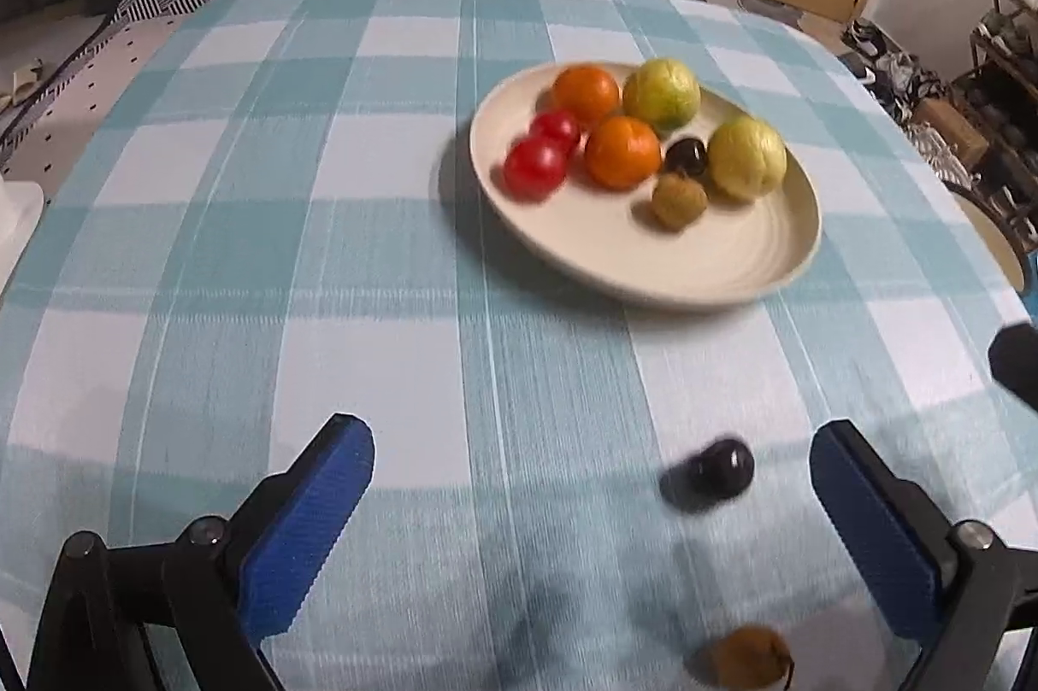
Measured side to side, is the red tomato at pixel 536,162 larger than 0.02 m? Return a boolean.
True

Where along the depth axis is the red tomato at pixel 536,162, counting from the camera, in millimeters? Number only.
274

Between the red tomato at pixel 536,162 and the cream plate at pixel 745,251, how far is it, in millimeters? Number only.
132

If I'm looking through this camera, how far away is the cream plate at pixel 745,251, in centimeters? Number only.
30.2

